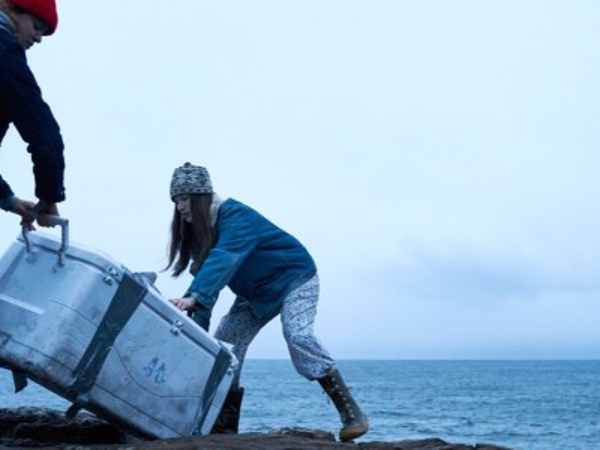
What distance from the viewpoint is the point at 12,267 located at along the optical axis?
17.0 ft

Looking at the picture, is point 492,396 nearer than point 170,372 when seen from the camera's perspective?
No

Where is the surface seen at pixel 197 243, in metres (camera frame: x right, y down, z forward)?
(-0.65, 0.12, 6.55)

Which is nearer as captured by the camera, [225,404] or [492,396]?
[225,404]

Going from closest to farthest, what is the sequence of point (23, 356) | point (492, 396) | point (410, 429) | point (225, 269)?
1. point (23, 356)
2. point (225, 269)
3. point (410, 429)
4. point (492, 396)

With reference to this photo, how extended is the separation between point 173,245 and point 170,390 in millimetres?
1365

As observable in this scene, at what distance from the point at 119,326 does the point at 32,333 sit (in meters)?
0.44

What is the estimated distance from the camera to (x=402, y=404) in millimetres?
60448

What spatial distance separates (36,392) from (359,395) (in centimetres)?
2581

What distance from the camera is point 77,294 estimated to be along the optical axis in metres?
5.10

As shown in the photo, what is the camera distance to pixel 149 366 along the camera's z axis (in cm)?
542

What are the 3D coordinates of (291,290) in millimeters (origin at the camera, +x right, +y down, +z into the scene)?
(-54, 427, 6763)

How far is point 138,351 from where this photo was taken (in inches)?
211

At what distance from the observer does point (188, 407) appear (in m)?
5.66

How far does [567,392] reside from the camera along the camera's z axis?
77903mm

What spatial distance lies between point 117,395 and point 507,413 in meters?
50.2

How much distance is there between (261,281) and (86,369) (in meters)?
1.85

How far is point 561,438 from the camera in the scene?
3805 centimetres

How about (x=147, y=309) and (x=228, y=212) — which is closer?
(x=147, y=309)

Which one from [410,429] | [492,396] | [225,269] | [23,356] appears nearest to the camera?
[23,356]

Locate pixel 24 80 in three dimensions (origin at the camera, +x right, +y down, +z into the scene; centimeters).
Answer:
(-126, -66, 472)

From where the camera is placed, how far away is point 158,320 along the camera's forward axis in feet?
17.8

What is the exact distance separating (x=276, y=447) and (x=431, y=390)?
7625 centimetres
